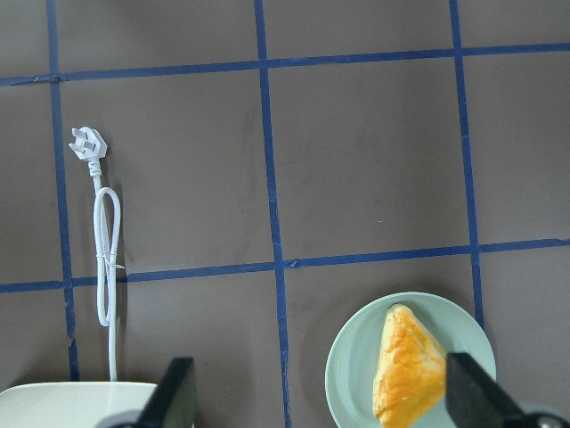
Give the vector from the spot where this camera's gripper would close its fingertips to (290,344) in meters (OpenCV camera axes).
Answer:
(-0.010, 0.097, 0.326)

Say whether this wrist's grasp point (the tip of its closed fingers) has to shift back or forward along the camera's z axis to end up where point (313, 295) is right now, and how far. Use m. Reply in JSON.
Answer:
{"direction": "forward", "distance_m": 0.327}

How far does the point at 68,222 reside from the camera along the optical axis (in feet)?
1.561

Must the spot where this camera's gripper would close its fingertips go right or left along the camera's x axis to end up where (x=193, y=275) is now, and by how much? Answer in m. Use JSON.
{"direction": "left", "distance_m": 0.123}

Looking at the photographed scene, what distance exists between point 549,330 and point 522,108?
272mm

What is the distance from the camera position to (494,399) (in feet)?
0.374

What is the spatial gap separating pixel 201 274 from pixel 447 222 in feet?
0.980

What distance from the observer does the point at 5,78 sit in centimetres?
47.1

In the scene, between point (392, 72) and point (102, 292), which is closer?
point (102, 292)

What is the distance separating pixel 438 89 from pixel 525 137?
0.401 ft

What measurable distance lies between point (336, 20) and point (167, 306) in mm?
390

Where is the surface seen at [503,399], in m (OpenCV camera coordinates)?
(0.059, 0.052, 0.113)

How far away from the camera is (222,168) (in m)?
0.483

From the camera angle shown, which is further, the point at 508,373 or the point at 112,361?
the point at 508,373

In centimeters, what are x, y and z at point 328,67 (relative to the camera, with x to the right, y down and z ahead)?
(4.5, -17.1, 48.8)

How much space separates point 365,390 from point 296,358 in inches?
3.54

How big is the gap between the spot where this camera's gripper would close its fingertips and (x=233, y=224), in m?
0.336

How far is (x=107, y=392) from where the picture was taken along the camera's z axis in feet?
1.484

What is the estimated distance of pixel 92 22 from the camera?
0.476 m

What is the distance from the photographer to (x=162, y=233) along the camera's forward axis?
1.573ft

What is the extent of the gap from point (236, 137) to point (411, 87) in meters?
0.217

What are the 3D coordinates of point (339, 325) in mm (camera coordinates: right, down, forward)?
(59, 135, 488)

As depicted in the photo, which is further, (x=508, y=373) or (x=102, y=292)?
(x=508, y=373)

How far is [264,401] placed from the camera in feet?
1.586

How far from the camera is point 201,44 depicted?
18.96 inches
